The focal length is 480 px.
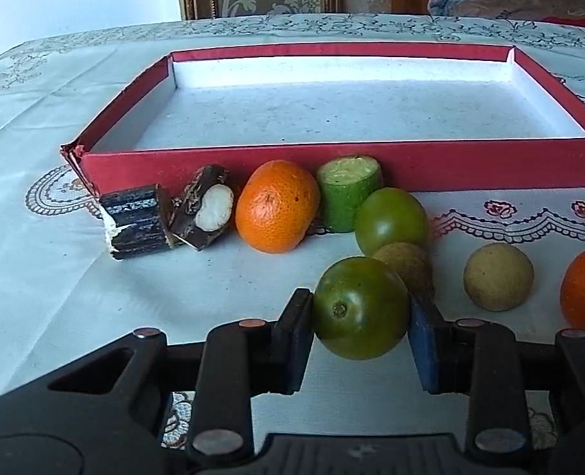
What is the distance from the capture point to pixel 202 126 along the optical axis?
0.350 meters

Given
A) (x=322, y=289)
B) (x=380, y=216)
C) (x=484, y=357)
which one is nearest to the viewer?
(x=484, y=357)

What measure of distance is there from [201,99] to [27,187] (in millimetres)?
167

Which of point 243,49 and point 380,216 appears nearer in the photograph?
point 380,216

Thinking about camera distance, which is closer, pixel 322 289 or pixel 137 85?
pixel 322 289

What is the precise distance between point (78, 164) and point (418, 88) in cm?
27.5

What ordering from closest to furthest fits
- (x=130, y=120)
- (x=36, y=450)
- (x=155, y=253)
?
(x=36, y=450) → (x=155, y=253) → (x=130, y=120)

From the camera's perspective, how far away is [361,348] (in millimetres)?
142

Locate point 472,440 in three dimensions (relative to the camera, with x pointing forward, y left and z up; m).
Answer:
(0.062, -0.025, -0.030)

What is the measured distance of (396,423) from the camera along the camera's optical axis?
15.1 cm

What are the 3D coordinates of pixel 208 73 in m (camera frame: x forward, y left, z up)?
(0.409, 0.078, 0.144)

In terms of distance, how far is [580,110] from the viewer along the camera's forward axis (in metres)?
0.274

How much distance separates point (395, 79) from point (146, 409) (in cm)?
37.8

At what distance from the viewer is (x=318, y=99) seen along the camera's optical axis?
14.88 inches

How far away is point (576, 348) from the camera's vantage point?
0.083 meters

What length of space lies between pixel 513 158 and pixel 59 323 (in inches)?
9.63

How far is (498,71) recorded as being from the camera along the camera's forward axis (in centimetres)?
38.8

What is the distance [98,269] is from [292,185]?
106mm

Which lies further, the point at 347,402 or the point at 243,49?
the point at 243,49

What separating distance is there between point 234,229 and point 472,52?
0.282 metres

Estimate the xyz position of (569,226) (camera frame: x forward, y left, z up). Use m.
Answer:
(0.228, -0.148, 0.003)

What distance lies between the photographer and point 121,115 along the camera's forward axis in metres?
0.325

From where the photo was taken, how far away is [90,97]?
0.430m
